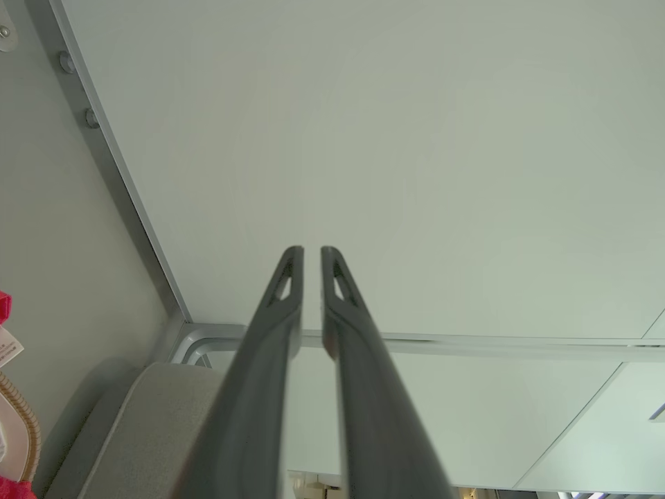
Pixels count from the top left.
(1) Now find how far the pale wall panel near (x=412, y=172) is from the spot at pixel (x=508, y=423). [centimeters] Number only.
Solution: 89.4
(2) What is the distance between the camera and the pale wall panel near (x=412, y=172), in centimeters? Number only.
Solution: 58.6
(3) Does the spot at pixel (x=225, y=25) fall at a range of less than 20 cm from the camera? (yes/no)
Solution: No.
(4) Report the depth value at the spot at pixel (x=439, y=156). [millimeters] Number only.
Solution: 565
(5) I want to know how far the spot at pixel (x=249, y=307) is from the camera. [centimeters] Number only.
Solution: 82.6
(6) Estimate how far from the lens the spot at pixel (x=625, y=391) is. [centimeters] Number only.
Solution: 90.6
